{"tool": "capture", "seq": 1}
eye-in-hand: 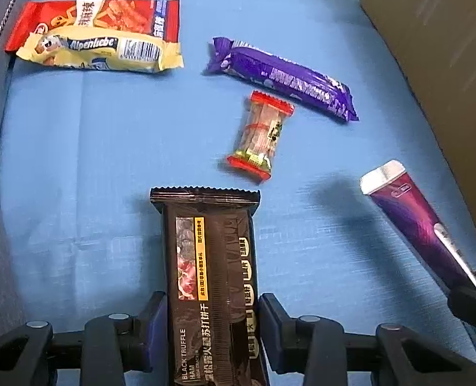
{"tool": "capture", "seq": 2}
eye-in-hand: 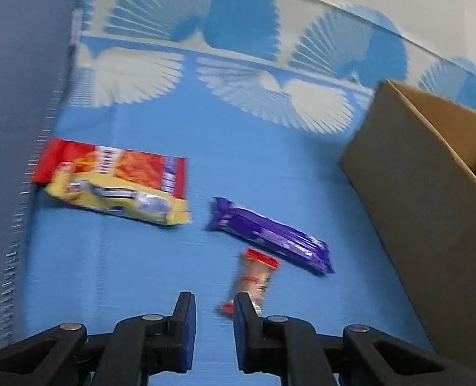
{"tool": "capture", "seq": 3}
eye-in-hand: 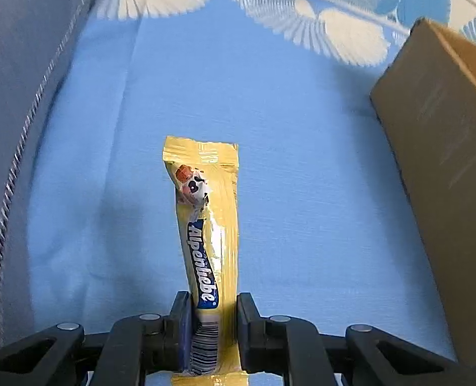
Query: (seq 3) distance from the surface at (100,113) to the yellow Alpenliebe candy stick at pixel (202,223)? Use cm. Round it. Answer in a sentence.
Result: The surface at (100,113) and the yellow Alpenliebe candy stick at pixel (202,223) sit about 21 cm from each other.
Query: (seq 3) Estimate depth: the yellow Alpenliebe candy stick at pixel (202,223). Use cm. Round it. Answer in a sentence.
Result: The depth of the yellow Alpenliebe candy stick at pixel (202,223) is 14 cm.
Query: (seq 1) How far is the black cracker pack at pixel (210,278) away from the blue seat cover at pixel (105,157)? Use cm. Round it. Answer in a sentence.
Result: The real-world distance between the black cracker pack at pixel (210,278) and the blue seat cover at pixel (105,157) is approximately 12 cm.
